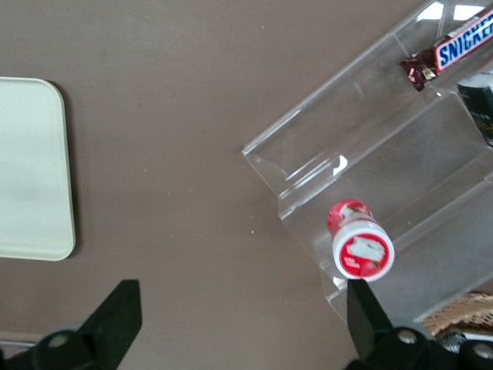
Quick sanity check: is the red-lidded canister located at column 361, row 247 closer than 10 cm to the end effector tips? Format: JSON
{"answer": false}
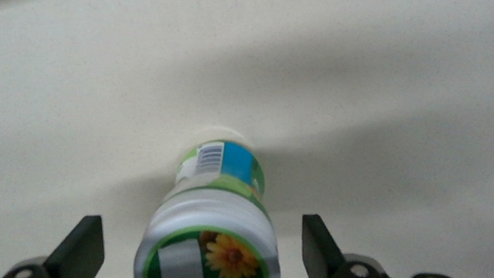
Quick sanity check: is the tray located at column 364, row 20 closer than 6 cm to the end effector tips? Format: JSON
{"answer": false}
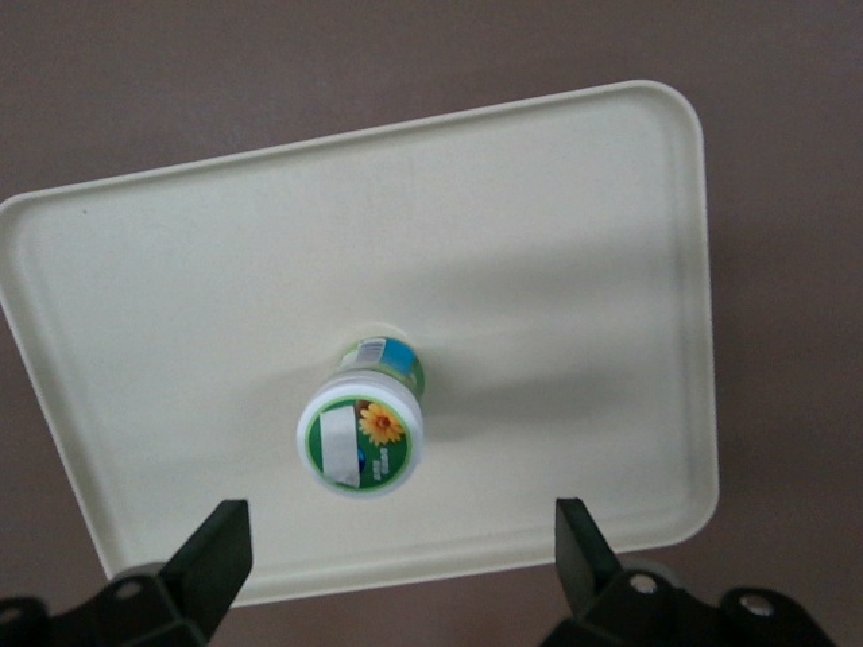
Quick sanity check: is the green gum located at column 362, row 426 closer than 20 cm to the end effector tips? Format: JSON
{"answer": true}
